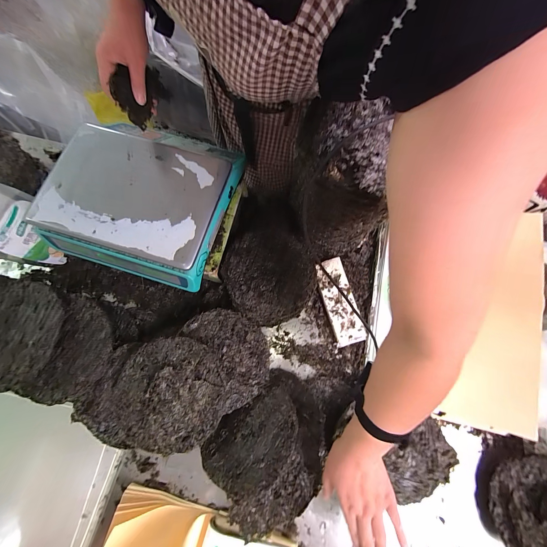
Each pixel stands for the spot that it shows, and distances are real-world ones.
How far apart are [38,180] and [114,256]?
40.1 centimetres

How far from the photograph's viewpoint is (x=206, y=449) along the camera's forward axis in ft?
1.517

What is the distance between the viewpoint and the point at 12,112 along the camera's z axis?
0.710m

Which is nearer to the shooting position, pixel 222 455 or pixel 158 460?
pixel 222 455

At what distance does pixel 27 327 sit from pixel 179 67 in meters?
1.150

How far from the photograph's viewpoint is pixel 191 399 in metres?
0.431

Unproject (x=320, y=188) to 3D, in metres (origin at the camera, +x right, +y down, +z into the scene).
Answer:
(0.063, -0.114, 0.325)

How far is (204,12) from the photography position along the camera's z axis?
219 mm

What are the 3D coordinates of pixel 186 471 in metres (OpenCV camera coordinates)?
(-0.183, 0.413, 0.503)

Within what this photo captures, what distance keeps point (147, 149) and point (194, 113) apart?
956 millimetres

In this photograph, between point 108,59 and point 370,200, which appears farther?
point 108,59

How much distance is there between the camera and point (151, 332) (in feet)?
1.745

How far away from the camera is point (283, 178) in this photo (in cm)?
59.8

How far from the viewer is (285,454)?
41.6cm

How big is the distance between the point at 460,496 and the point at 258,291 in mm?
594

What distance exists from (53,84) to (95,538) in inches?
40.32

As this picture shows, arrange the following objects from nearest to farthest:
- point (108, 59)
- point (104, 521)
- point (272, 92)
point (272, 92) < point (108, 59) < point (104, 521)

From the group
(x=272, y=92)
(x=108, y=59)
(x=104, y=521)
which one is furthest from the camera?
(x=104, y=521)

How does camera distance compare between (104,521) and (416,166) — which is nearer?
(416,166)

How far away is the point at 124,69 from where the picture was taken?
39.5 centimetres

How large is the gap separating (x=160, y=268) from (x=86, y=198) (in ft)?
0.614

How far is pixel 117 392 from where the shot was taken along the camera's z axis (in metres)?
0.434

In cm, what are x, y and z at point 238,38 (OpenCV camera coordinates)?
(-3.2, -21.3, 21.8)
